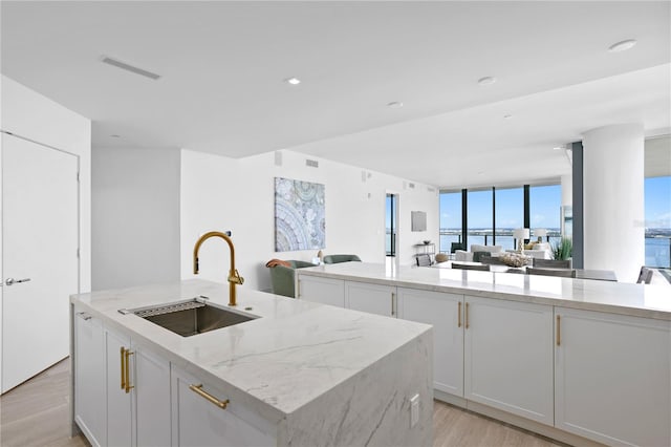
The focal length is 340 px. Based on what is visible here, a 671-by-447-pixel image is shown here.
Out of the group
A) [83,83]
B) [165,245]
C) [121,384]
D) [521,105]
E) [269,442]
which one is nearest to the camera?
[269,442]

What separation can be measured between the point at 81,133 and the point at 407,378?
3848 millimetres

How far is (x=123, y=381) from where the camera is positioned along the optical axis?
1.43m

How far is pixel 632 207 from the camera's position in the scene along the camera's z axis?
429cm

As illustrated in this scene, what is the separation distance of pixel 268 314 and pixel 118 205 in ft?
13.0

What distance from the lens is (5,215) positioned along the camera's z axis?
2.66 metres

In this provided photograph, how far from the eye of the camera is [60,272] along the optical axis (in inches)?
127

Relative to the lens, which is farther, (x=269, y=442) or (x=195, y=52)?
(x=195, y=52)

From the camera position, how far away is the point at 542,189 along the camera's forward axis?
35.6 feet

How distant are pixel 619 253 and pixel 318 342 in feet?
15.8

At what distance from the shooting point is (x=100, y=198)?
14.6 ft

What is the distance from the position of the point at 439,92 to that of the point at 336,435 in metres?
2.68

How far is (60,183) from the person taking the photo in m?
3.20

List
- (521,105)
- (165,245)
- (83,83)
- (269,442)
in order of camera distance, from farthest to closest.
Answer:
(165,245), (521,105), (83,83), (269,442)

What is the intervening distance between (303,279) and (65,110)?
8.95 feet

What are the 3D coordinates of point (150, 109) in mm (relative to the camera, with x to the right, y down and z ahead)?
(-1740, -1070, 3191)

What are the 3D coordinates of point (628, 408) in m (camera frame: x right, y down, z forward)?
(1.50, 0.95, 1.74)

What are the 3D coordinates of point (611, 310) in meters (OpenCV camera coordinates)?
(1.43, 0.45, 1.75)

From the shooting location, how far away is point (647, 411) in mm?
1697

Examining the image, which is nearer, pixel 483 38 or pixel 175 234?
pixel 483 38

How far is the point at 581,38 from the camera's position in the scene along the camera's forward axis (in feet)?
6.61

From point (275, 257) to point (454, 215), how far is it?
8492 millimetres

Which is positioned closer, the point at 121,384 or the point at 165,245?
the point at 121,384
